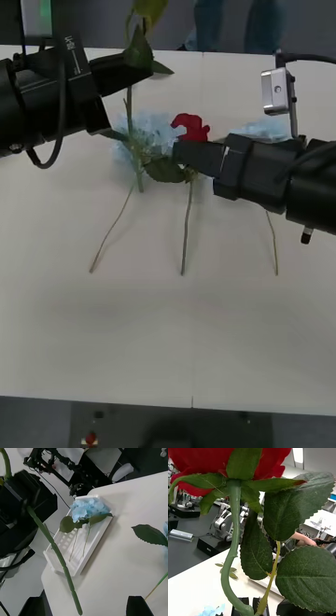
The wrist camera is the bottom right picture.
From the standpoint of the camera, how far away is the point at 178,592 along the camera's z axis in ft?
1.660

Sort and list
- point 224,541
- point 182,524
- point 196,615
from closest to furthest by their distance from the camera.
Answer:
point 196,615 < point 224,541 < point 182,524

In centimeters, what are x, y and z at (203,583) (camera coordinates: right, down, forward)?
(-21.2, 22.6, 59.8)

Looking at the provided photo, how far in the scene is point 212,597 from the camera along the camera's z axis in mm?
542

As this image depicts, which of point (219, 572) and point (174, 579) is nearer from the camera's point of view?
point (174, 579)

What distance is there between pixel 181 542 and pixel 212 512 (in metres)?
2.772

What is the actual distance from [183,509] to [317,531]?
327.8cm

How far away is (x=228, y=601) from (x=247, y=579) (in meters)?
0.201

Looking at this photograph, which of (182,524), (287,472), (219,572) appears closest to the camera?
(219,572)

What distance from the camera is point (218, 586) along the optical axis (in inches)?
24.13

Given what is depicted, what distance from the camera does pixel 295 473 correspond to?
17.236 ft

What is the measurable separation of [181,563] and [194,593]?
1.482 m

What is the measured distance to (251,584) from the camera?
70.9 centimetres

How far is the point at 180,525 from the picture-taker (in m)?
2.928

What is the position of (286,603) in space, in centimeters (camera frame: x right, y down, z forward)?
(5.5, 11.2, 21.4)

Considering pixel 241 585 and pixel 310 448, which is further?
pixel 310 448

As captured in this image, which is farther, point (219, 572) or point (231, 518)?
point (231, 518)

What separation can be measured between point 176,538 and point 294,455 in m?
4.405

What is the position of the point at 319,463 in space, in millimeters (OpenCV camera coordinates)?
(2166, -2193, 4406)

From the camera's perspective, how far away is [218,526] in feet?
6.997

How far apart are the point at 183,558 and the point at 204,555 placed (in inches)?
13.38

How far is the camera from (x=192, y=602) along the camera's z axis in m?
0.490

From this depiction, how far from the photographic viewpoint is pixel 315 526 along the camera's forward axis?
2.890 meters
